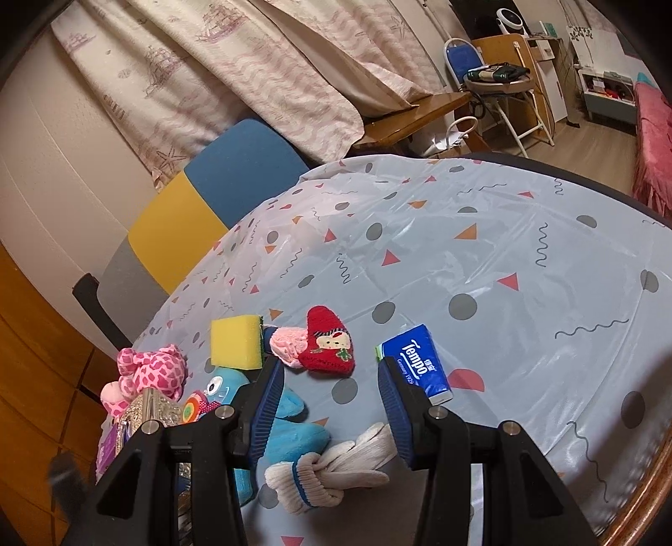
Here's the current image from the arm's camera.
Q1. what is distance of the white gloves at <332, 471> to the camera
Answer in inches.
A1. 7 in.

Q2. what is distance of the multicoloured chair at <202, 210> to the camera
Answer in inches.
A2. 33 in.

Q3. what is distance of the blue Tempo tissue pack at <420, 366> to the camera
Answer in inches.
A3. 8 in.

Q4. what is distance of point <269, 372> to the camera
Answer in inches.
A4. 4 in.

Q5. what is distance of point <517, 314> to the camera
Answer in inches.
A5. 8 in.

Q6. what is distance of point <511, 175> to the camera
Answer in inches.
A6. 12 in.

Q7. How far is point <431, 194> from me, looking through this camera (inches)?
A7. 15 in.

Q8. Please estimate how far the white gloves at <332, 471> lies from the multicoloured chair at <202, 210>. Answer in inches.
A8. 37 in.

